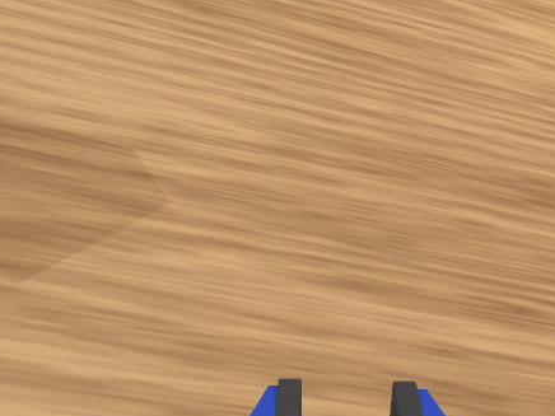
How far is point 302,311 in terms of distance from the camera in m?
0.235

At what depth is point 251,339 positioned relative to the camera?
8.88 inches

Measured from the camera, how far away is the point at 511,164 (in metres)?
0.297

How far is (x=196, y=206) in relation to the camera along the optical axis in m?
0.251

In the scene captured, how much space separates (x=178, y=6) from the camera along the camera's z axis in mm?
313

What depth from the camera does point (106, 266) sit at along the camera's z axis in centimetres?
23.1

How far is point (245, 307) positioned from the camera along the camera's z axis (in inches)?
9.12
